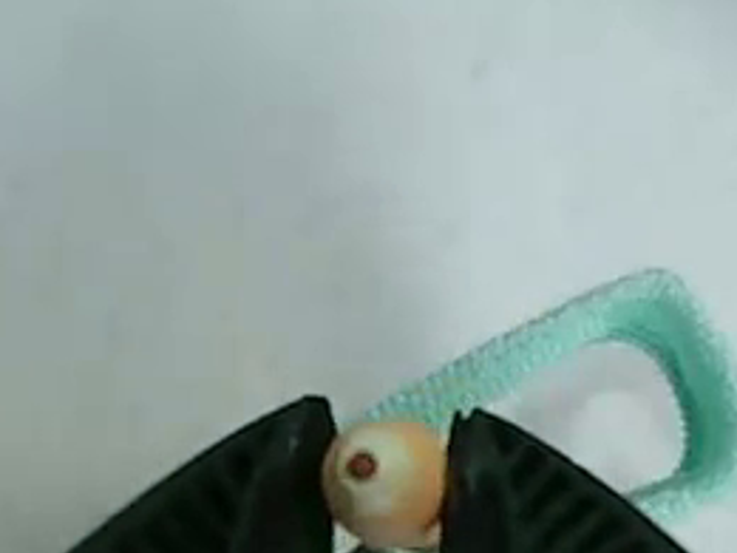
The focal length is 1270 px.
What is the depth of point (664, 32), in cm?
37.5
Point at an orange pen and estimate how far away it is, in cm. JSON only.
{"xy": [384, 486], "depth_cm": 12.9}
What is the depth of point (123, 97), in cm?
37.0
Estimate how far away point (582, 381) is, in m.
0.339
